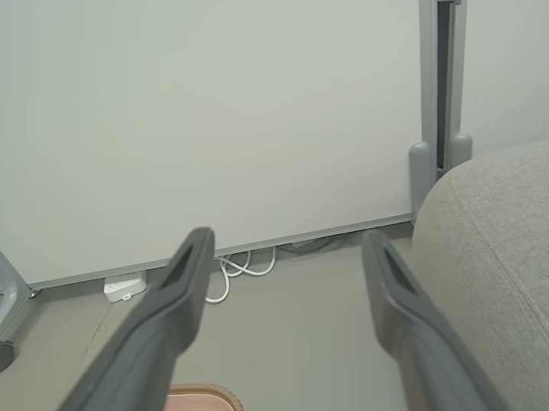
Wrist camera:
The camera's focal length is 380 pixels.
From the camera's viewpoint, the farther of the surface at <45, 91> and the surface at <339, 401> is the surface at <45, 91>.
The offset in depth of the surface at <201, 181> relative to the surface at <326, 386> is 6.4 inches.
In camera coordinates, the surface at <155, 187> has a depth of 29.9 inches.
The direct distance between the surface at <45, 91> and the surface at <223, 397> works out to 23.0 inches.
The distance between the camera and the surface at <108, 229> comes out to 32.1 inches.
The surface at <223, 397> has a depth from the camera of 17.8 inches.
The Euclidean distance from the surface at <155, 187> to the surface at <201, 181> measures 3.7 inches.
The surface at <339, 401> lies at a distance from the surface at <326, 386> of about 1.3 inches.
